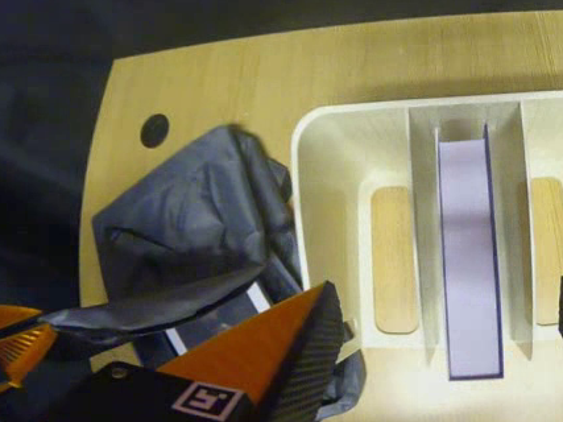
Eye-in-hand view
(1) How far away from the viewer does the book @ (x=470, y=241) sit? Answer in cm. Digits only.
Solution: 19.8
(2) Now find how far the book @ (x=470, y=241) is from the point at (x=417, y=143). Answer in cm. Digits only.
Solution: 13.0
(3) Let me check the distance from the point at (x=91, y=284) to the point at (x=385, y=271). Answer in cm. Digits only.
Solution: 47.0
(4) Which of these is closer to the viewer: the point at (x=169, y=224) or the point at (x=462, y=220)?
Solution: point at (x=462, y=220)
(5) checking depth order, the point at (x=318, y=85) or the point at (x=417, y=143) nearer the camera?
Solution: point at (x=417, y=143)
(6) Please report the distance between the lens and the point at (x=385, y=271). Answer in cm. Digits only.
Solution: 44.9
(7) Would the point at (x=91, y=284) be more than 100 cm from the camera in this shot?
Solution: nope
